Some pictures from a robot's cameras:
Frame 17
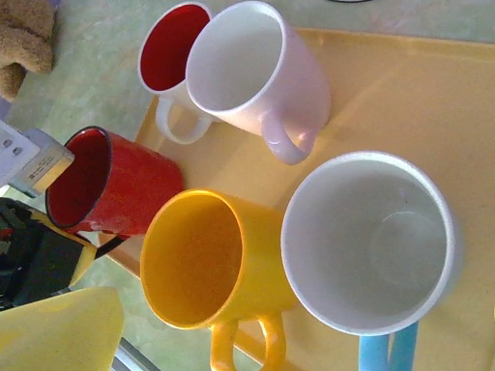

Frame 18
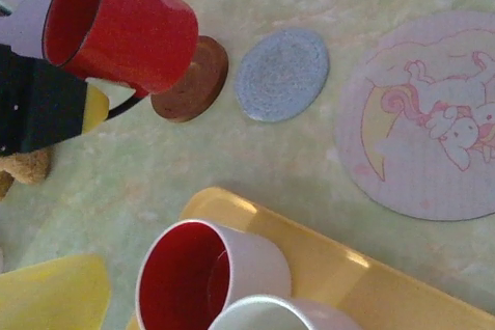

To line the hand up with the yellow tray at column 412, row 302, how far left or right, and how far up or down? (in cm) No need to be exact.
7cm right / 16cm down
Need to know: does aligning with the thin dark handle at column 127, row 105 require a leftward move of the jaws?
yes
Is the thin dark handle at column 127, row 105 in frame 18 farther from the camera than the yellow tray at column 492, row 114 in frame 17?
yes
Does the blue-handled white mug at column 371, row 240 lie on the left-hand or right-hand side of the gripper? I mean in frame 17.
right
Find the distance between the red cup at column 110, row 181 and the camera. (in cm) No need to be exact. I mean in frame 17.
29cm
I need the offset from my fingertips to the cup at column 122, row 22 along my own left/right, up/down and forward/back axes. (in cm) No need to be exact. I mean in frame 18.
12cm left / 1cm up / 20cm forward
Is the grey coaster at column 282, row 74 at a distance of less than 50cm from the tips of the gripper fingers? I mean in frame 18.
yes
